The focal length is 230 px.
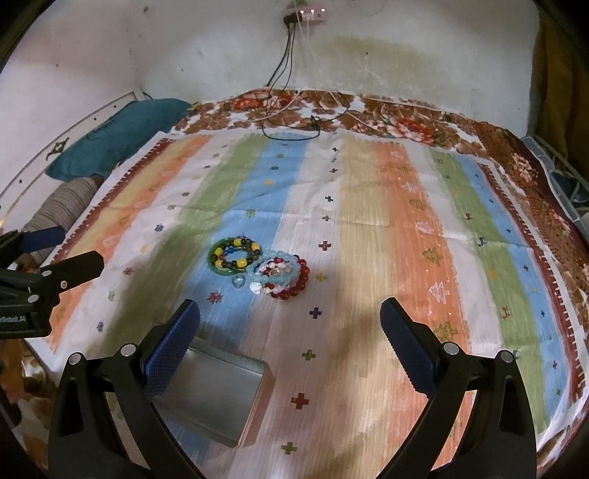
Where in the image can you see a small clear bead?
(238,281)

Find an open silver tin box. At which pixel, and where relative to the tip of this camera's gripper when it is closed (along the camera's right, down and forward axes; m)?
(217, 394), offset (-0.089, 0.141, 0.078)

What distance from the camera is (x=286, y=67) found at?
0.770m

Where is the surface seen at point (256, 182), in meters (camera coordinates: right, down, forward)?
(-0.084, -0.131, 0.495)

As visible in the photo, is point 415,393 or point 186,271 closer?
point 415,393

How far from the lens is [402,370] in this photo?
22.0 cm

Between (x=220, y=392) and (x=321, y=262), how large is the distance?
0.229 meters

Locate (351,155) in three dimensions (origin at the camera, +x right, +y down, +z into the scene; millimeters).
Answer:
(155, -228, 562)

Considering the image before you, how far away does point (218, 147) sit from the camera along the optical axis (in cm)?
63.8

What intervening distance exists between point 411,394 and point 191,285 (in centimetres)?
33.9

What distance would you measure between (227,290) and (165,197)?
324 mm

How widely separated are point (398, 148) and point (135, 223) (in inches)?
29.35

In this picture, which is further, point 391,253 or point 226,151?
point 226,151

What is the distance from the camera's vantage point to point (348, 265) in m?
0.331

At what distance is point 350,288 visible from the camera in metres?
0.305

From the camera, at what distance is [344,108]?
752mm

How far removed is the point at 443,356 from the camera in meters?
0.060

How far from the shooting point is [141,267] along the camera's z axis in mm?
337
